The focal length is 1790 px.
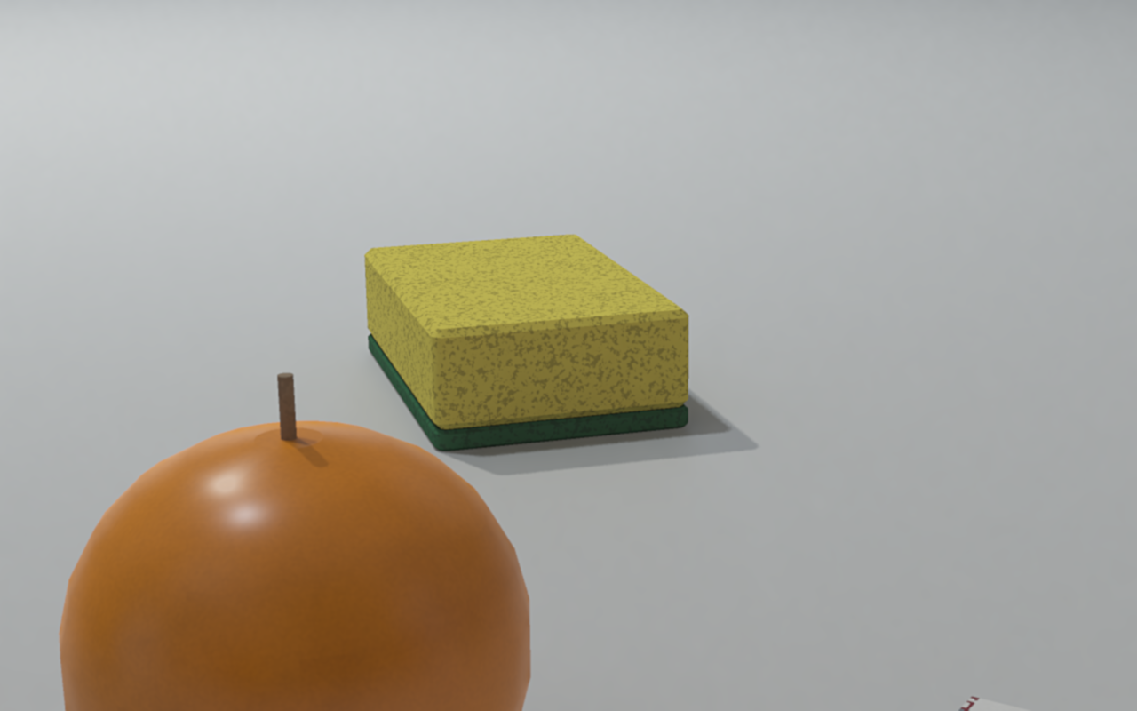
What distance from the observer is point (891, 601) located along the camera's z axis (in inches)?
15.07

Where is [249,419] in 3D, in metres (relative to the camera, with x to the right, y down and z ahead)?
(-0.091, 0.018, 0.512)

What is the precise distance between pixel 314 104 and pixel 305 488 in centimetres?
93.5

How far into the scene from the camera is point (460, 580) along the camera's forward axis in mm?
263

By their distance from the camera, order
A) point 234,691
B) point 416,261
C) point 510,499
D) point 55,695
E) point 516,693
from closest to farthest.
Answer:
point 234,691, point 516,693, point 55,695, point 510,499, point 416,261

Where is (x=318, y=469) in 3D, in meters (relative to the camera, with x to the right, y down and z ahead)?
(-0.037, 0.017, 0.266)

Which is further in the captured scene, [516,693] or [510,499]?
[510,499]

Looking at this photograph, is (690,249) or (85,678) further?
(690,249)

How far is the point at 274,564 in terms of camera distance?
0.829 ft

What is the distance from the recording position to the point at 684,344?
1.616 ft

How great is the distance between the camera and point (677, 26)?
5.495 feet

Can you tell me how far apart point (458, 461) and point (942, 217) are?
0.376m

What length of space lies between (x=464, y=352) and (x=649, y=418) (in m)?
0.057

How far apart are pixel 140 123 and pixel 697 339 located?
60.1 centimetres

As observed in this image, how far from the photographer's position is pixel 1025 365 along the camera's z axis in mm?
557

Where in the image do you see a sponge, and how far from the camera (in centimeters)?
(525,341), 47.9 centimeters

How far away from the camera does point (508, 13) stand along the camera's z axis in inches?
72.00

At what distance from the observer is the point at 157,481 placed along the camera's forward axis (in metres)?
0.271
